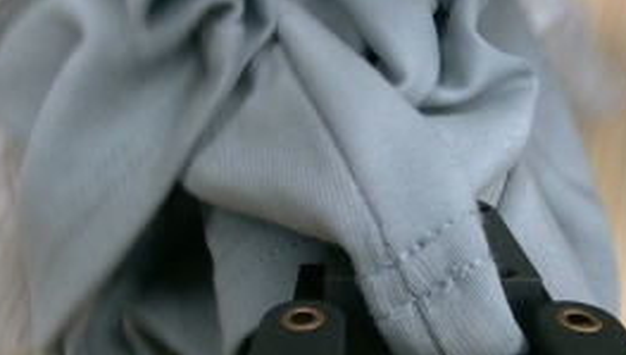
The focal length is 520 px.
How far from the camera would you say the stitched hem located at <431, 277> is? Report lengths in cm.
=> approximately 7.2 cm
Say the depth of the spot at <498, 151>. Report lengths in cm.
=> approximately 9.4 cm
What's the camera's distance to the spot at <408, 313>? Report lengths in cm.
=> approximately 7.1 cm
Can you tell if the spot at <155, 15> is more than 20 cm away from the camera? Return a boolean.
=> false
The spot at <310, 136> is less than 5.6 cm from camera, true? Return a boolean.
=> false
